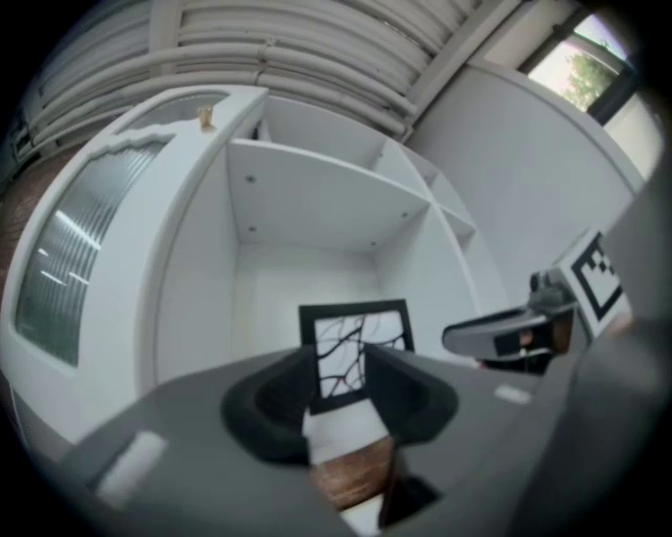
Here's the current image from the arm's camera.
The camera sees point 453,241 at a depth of 27.3 cm.
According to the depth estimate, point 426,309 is 31.5 cm from the camera.
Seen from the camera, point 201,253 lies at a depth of 14.4 cm.
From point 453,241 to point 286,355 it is 33.8 cm.
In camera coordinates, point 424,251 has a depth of 32.8 cm.
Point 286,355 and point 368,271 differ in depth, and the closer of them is point 286,355.
